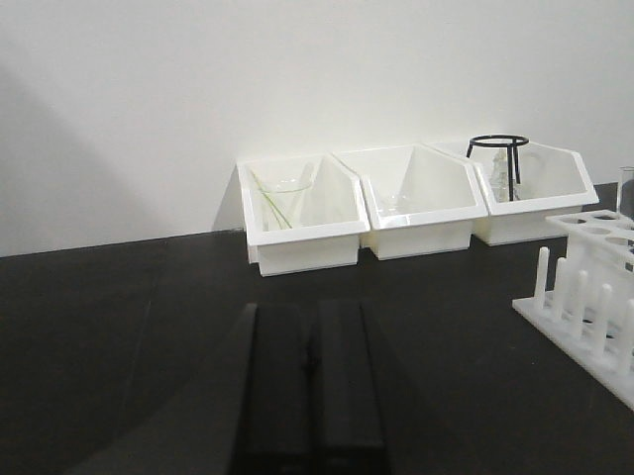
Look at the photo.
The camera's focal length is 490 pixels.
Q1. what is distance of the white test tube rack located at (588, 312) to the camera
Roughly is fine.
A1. About 452 millimeters

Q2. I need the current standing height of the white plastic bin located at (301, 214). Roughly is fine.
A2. About 110 millimeters

